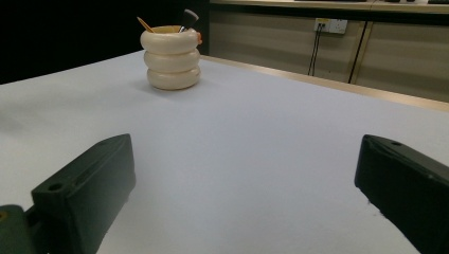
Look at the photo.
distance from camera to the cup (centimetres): 38.7
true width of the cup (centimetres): 9.8
